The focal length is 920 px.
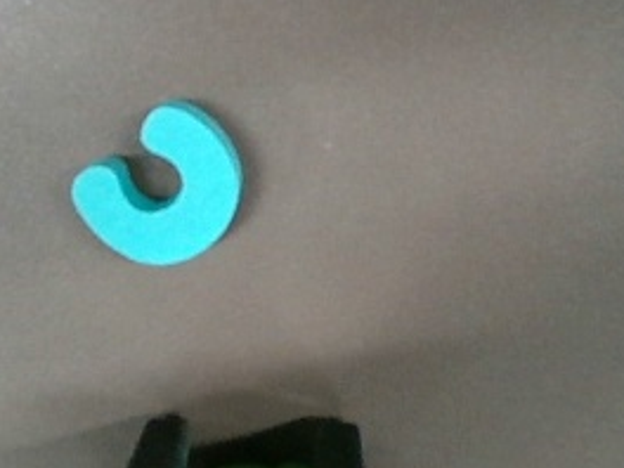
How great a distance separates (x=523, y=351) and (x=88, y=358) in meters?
0.073

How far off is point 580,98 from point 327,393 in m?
0.065

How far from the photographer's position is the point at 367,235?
150mm

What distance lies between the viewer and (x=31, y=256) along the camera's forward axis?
0.150 m

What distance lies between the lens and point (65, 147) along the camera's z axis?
144 mm

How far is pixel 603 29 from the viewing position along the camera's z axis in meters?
0.139

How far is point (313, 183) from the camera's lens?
14.7 centimetres

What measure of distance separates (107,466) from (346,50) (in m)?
0.084

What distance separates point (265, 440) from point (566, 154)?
7.0 cm

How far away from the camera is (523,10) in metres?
0.138

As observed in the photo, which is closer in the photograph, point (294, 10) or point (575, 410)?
point (294, 10)

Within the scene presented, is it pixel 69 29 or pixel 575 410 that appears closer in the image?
pixel 69 29

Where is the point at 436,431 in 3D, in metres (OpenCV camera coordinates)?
(0.021, 0.034, 0.162)

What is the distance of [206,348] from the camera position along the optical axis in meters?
0.156

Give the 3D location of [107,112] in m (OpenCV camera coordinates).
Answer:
(-0.032, -0.019, 0.142)

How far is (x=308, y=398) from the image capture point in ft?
0.523

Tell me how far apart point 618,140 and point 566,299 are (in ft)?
0.091

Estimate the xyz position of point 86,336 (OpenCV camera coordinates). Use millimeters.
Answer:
(-38, 17, 155)

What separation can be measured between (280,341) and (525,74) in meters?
0.059

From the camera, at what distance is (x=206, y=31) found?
13.8cm
